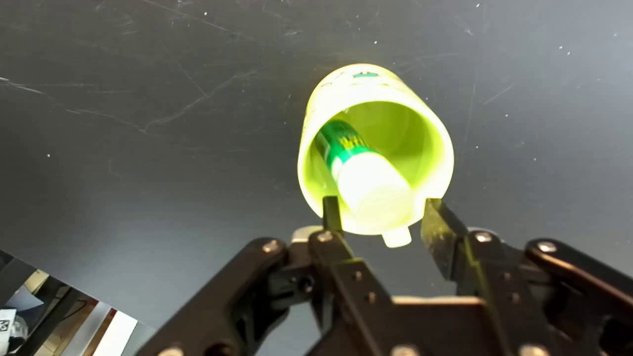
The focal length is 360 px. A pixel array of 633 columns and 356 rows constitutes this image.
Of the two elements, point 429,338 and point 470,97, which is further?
point 470,97

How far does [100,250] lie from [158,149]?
0.129 meters

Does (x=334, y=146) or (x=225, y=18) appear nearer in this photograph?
(x=334, y=146)

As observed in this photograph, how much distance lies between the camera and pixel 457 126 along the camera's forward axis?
0.286 meters

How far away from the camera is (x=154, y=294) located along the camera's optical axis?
14.62 inches

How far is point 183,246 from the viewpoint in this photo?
1.122ft

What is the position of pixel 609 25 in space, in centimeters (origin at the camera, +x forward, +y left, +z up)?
(25.3, -20.3, 10.7)

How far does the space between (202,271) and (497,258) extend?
304mm

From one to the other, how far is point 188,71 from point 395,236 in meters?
0.190

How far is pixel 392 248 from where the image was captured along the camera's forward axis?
342mm

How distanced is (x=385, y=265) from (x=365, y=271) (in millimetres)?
265

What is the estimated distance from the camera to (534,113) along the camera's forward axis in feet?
0.922

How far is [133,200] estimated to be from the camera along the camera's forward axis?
0.319 m

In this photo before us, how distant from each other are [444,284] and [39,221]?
0.386 metres

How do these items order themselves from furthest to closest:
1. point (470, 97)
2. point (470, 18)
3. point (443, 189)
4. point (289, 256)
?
point (470, 97), point (470, 18), point (443, 189), point (289, 256)

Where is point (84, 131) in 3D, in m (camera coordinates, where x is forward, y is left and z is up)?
(0.289, 0.186, 0.039)

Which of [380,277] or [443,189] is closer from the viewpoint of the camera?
[443,189]

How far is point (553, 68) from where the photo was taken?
0.872 ft

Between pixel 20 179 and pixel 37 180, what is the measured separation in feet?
0.048

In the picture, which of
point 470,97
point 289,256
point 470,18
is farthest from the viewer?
point 470,97

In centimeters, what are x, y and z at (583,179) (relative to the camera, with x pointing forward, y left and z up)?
(30.8, -22.5, 0.0)

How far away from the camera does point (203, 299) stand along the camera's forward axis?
9.4 centimetres

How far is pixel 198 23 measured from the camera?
0.253 m
